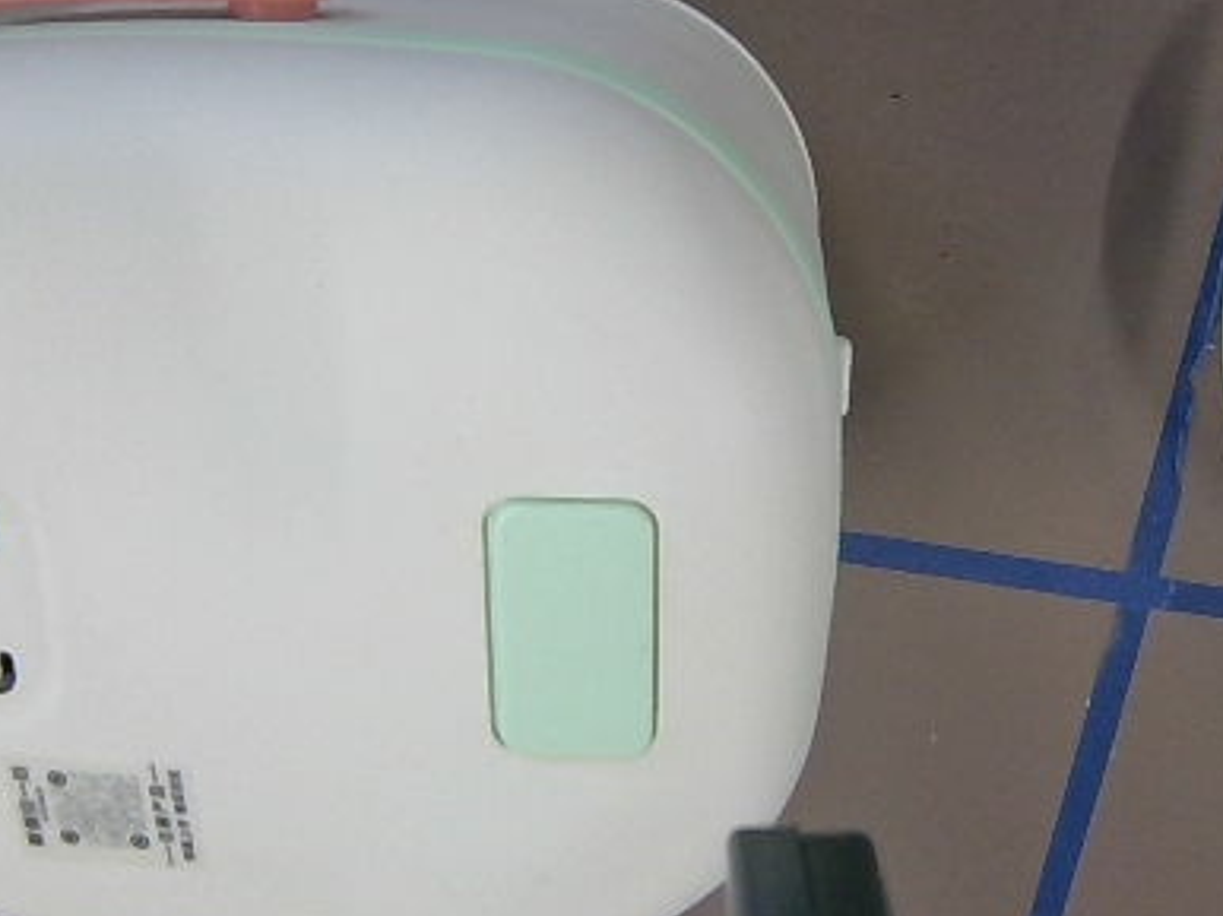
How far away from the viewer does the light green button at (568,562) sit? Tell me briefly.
The camera sees the light green button at (568,562) at a depth of 218 mm.
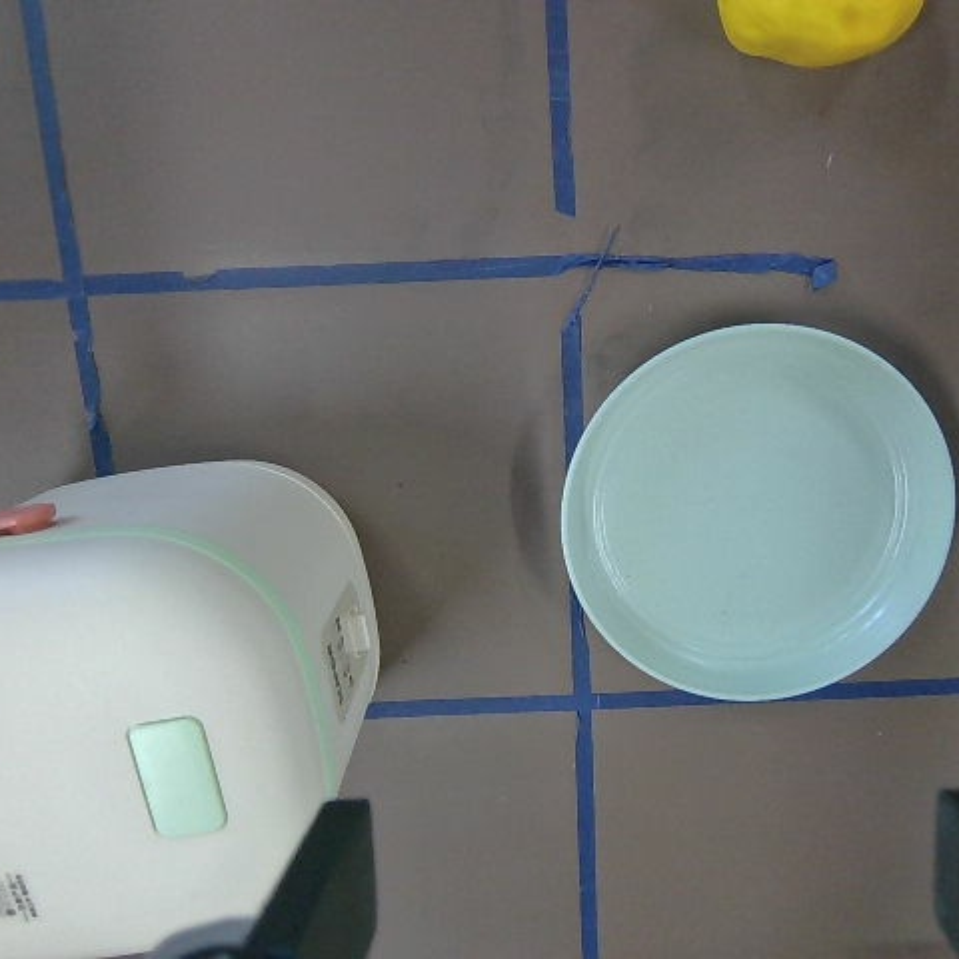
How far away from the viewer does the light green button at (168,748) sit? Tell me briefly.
The camera sees the light green button at (168,748) at a depth of 318 mm.
